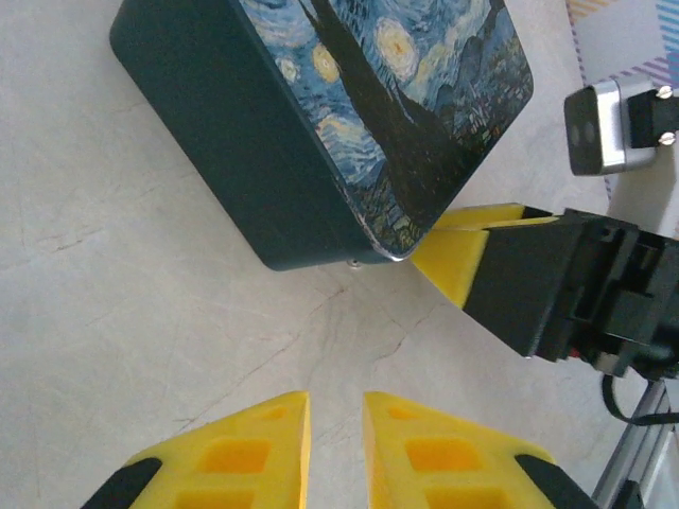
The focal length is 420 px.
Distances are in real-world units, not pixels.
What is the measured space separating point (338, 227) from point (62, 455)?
0.118m

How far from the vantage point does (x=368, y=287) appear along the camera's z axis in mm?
235

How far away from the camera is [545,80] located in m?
0.445

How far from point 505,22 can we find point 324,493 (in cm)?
25.5

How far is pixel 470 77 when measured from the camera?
7.31 inches

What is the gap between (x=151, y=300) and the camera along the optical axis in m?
0.159

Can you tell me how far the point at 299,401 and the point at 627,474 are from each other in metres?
0.549

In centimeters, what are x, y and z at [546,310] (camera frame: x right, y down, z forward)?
(8.6, 2.2, 16.7)

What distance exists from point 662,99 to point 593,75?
498 mm

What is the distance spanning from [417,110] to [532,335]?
0.101m

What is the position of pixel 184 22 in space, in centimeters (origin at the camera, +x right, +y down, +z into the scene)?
(-4.6, -7.1, 12.6)

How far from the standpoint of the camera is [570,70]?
1.639 ft

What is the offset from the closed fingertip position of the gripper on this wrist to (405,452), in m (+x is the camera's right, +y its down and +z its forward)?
(0.011, -0.004, -0.027)

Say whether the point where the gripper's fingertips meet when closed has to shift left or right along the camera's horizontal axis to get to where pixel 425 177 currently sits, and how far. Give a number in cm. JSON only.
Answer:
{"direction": "right", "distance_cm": 3.4}

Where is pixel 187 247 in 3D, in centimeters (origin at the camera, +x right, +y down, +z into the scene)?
(-6.0, -0.3, 17.1)

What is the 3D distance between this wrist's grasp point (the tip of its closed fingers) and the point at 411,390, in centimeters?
16.8

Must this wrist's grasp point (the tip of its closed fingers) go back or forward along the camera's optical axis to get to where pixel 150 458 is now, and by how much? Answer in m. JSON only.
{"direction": "back", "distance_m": 0.029}

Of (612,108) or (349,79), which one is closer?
(349,79)

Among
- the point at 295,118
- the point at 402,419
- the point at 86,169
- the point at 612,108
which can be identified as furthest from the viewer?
the point at 612,108

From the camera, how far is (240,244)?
7.35 inches

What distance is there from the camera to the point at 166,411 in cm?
15.8

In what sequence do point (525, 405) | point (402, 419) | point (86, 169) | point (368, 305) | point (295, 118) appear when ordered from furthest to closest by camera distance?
1. point (525, 405)
2. point (368, 305)
3. point (86, 169)
4. point (295, 118)
5. point (402, 419)

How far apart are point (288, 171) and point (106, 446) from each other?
0.376 ft

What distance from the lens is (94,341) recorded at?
0.478 feet

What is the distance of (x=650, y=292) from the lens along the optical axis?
0.157m

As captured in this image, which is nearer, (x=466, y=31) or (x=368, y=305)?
(x=466, y=31)
